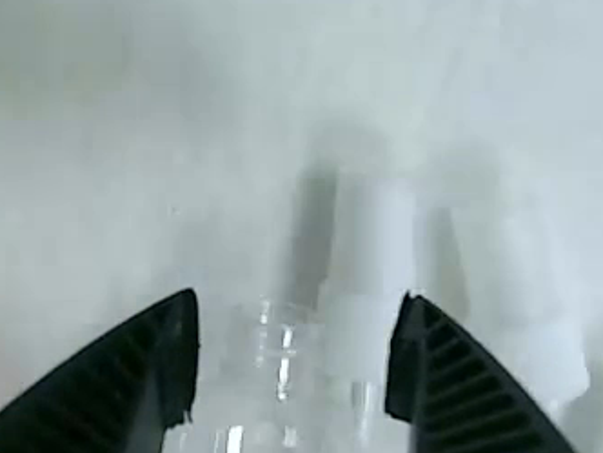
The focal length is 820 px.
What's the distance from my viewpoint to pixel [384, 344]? 184 mm
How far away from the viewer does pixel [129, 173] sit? 172 mm
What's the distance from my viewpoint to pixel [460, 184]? 181 mm
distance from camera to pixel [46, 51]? 166 mm
